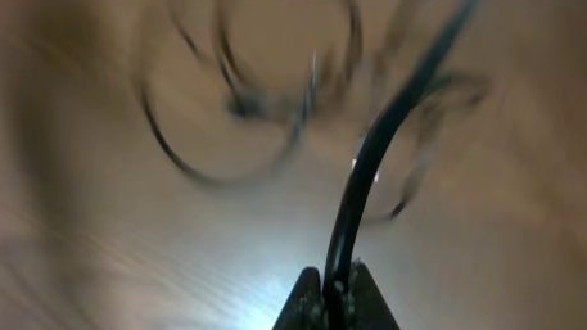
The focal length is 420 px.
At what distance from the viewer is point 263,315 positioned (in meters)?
0.391

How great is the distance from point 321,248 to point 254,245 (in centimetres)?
6.4

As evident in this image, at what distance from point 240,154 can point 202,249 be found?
9.9cm

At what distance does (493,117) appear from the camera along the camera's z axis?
1.128 ft

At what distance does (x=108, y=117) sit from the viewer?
442mm

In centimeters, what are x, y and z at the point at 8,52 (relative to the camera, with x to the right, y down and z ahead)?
(-31.5, -12.6, 47.9)

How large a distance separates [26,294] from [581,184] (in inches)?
21.51

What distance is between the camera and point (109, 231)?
0.437 m

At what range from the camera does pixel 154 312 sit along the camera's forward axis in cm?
42.0

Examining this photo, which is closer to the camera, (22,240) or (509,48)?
(509,48)

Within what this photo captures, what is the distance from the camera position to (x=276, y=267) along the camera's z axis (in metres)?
0.390

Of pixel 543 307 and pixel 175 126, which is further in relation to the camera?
pixel 175 126

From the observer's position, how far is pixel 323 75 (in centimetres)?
38.5

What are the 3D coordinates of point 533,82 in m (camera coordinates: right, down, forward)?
(0.204, -0.070, 0.336)

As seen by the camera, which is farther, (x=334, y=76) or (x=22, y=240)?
(x=22, y=240)

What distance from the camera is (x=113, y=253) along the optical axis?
43.4 centimetres

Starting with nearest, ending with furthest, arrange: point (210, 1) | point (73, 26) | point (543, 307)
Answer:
point (543, 307), point (210, 1), point (73, 26)

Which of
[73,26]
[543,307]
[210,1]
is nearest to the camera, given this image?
[543,307]

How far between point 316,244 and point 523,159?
0.193m

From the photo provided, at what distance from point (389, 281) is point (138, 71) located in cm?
32.2

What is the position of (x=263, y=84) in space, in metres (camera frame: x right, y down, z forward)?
(-0.027, -0.077, 0.399)

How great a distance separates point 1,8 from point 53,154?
183mm

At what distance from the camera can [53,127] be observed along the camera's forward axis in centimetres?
45.9
